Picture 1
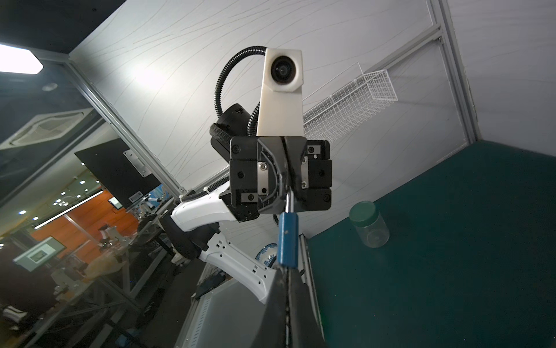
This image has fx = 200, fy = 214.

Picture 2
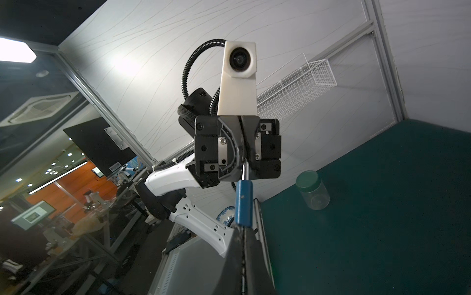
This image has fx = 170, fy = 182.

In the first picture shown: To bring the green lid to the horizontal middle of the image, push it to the left.
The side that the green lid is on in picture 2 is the right.
